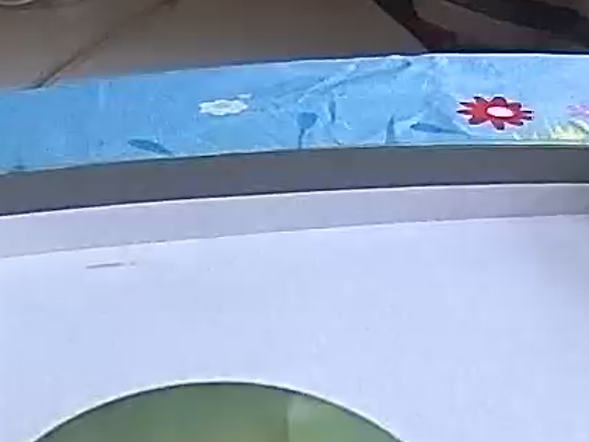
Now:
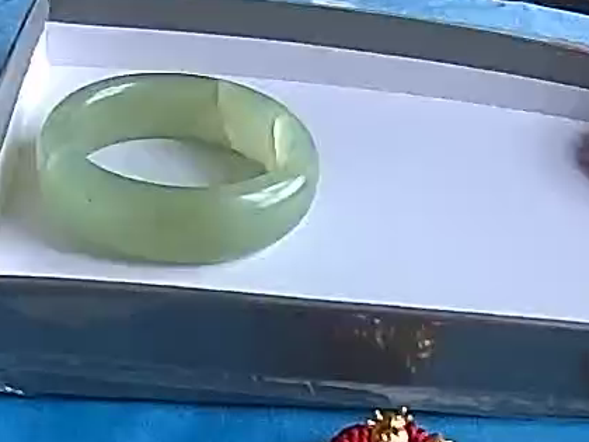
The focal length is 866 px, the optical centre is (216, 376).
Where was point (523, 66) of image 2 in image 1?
[437, 174]
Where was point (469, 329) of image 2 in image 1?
out of view
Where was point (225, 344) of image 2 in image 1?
out of view
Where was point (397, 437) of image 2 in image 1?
out of view
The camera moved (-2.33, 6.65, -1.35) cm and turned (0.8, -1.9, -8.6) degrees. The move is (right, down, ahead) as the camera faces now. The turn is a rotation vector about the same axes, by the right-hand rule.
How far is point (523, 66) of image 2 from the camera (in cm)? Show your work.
In image 1: (437, 174)
Lens distortion: too large to triangulate
Estimated depth ≈ 30.9 cm
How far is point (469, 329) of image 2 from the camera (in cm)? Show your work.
In image 1: out of view, so can't triangulate
Estimated depth ≈ 17.4 cm
